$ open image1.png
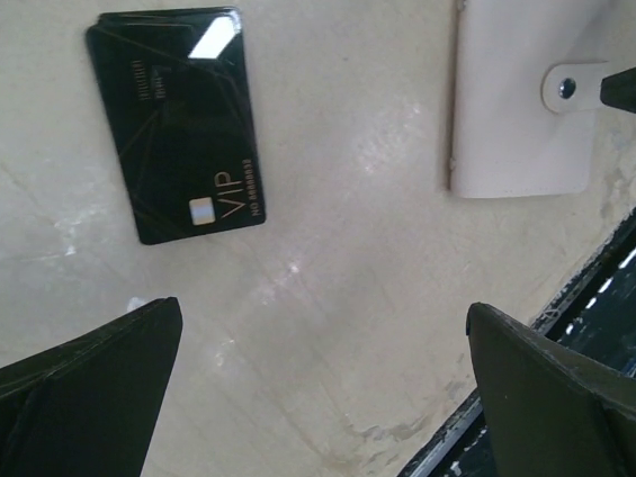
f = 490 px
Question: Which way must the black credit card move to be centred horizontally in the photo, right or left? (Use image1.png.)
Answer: right

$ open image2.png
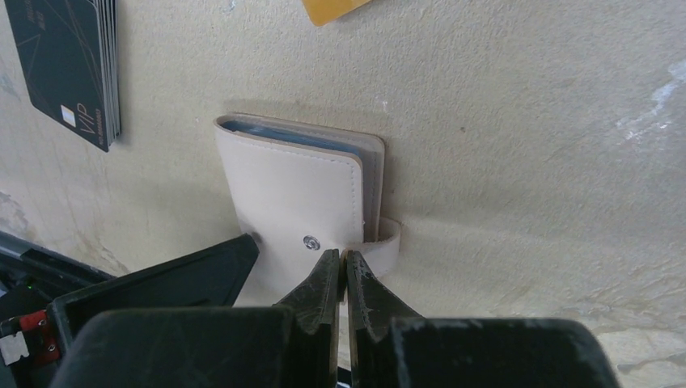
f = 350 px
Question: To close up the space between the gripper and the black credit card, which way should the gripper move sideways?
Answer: left

